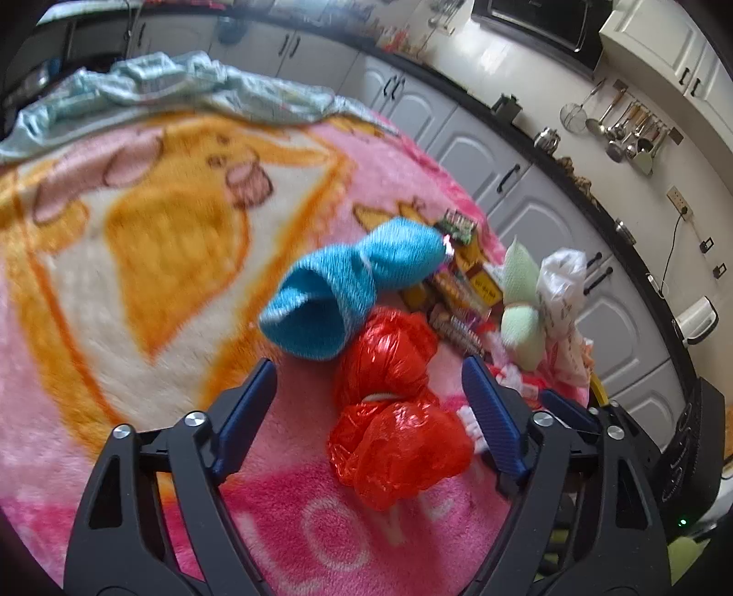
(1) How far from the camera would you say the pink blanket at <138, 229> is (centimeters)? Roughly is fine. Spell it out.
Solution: Fifteen centimetres
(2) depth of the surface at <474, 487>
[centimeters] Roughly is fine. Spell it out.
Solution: Fifteen centimetres
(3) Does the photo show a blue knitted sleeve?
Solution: Yep
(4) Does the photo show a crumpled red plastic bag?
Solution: Yep
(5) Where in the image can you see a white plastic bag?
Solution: <564, 284>
